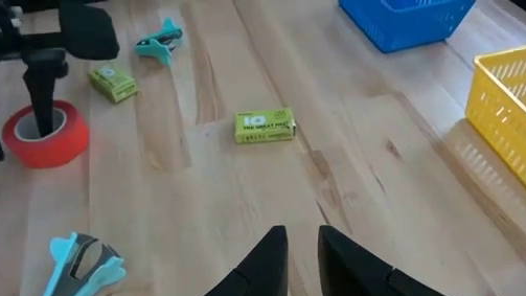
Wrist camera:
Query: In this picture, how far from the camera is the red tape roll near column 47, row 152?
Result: It's roughly 28cm from the lens.
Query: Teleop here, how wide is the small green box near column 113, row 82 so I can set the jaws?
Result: Somewhere near 3cm.
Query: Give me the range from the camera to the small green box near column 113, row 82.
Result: Roughly 34cm from the viewpoint.
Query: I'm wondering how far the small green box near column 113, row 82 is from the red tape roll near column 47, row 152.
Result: It comes to 10cm.
